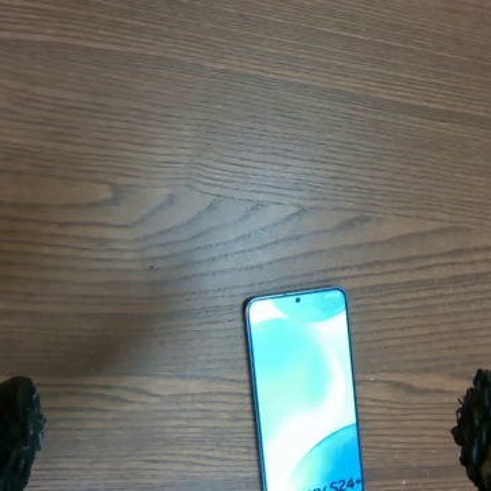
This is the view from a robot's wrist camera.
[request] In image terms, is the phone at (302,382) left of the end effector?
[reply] No.
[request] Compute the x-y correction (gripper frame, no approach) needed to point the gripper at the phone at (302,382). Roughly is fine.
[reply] 1 in to the right, 6 in down.
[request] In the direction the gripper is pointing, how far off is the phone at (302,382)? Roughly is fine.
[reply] About 7 in.
